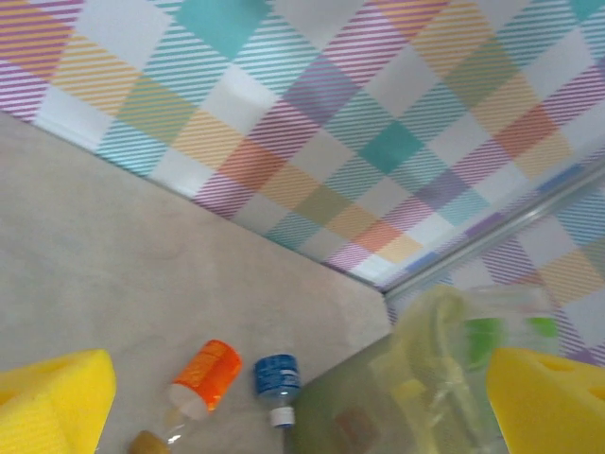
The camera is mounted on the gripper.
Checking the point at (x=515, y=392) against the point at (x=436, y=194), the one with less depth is the point at (x=515, y=392).
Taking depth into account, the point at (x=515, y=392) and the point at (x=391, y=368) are 34.7 cm apart.
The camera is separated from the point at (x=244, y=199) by 70.1 cm.
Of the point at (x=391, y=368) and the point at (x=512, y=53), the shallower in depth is the point at (x=391, y=368).
